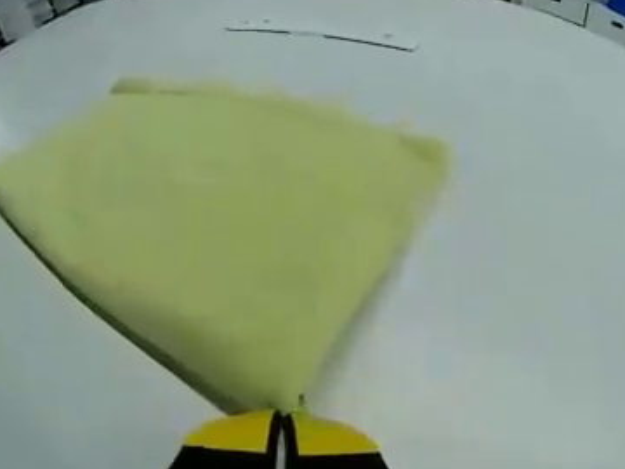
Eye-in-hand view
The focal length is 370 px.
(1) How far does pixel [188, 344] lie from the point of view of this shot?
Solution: Approximately 0.149 m.
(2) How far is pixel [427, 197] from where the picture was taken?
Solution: Close to 0.219 m.
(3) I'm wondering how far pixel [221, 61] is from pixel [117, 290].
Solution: They're about 0.329 m apart.
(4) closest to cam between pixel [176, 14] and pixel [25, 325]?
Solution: It's pixel [25, 325].
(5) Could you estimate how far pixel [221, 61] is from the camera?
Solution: The depth is 0.397 m.
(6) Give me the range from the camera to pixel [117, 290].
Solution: That's 0.172 m.
